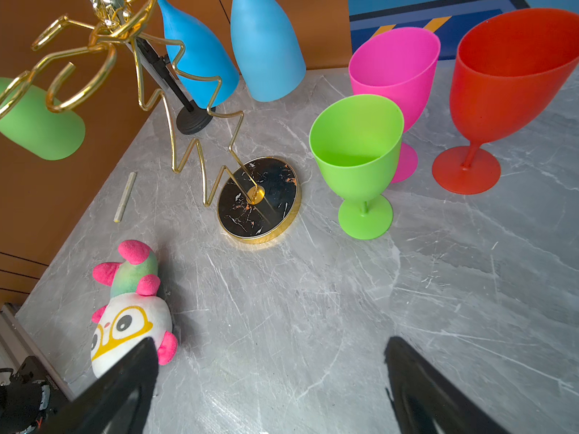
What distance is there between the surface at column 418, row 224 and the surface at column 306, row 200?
6.5 inches.

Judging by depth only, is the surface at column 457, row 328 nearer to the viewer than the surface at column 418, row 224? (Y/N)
Y.

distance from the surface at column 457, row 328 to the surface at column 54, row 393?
24.3 inches.

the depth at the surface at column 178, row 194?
20.3 inches.

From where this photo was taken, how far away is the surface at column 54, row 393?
15.5 inches.

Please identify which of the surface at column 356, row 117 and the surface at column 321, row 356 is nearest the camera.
The surface at column 356, row 117.

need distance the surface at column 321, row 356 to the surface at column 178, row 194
16.0 inches.

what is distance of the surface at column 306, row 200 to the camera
16.1 inches.

